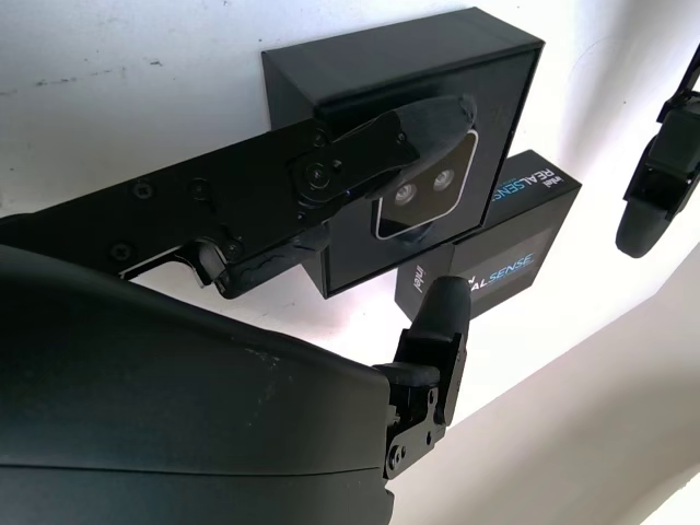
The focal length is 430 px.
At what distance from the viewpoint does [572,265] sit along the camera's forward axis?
45.5 cm

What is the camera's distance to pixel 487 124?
0.514ft

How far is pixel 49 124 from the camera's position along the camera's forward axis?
0.119 meters

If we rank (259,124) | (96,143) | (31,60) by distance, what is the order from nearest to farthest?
(31,60)
(96,143)
(259,124)

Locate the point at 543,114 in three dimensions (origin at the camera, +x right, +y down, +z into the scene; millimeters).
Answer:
(103, -84, 240)

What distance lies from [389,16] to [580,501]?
115.6cm

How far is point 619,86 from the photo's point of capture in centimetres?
26.5

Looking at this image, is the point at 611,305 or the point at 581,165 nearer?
the point at 581,165

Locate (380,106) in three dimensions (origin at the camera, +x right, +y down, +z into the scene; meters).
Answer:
(0.006, -0.045, 0.124)

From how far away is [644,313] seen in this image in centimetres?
107.6

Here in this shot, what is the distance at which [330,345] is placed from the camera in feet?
0.958

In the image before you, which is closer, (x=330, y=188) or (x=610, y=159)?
(x=330, y=188)

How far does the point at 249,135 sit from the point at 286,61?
1.30 inches

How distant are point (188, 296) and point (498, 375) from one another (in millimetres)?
539

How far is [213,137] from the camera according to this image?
0.147 meters

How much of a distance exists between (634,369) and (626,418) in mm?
124

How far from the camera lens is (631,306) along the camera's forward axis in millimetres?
830

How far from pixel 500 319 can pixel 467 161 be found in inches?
12.69

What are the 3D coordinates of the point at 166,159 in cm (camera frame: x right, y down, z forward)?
(-6.4, -3.5, 14.3)

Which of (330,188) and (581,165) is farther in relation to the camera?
(581,165)

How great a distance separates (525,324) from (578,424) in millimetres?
719

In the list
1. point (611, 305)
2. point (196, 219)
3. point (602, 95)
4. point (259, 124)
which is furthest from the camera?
point (611, 305)

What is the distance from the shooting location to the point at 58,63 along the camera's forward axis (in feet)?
0.364
